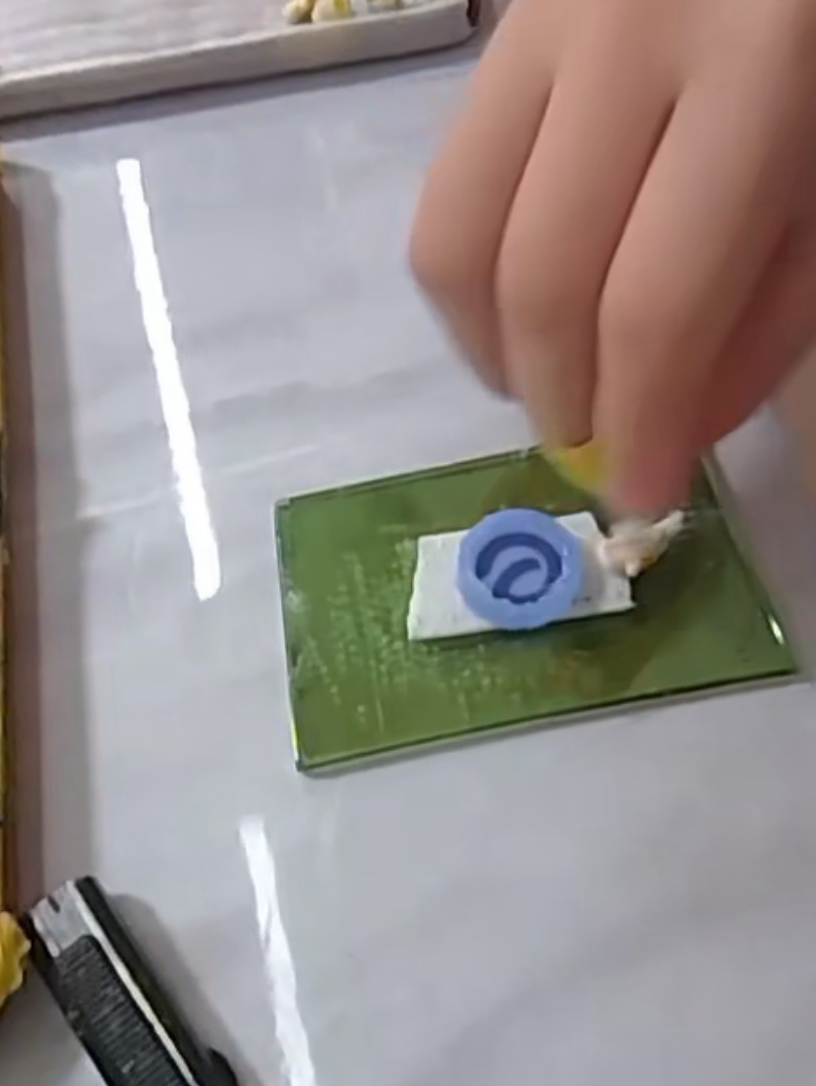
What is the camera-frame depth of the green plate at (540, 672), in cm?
21.6
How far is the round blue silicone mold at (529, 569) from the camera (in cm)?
21.3
